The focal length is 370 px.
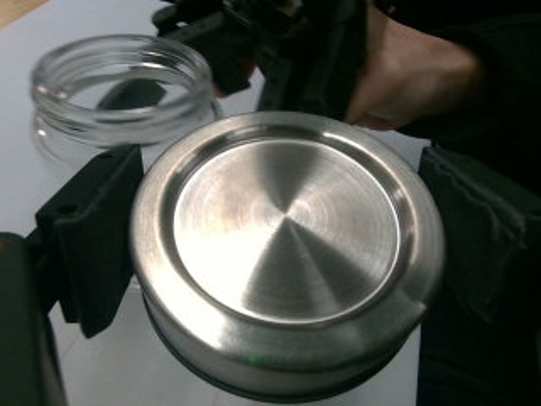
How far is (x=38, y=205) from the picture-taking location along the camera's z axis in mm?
269

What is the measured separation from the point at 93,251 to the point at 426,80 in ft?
0.58

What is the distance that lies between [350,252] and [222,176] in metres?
0.04

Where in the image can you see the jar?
[120,93]

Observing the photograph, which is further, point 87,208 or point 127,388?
point 127,388

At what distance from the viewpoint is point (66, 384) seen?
0.644 feet

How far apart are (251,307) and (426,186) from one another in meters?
0.05

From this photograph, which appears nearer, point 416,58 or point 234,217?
point 234,217

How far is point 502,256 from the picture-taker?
0.249 feet

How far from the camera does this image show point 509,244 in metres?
0.07

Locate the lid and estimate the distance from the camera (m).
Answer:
(283,246), 0.083 m

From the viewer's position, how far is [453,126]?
233 mm

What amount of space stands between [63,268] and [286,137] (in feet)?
0.20

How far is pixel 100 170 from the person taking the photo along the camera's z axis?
0.285ft

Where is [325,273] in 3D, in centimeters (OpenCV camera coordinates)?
(1.2, 1.5, 7.9)

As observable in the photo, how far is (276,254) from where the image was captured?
0.08 metres

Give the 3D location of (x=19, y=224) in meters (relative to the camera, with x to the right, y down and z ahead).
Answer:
(-0.182, 0.015, 0.256)

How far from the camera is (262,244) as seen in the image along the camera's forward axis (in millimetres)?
83

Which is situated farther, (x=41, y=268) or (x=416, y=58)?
(x=416, y=58)
